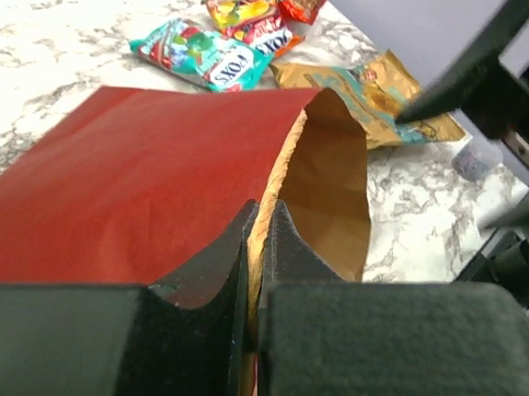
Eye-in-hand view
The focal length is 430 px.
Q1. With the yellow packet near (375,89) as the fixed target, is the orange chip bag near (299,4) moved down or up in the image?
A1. down

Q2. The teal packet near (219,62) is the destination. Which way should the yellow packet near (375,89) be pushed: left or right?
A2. left

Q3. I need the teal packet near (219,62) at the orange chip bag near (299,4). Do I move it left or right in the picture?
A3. right

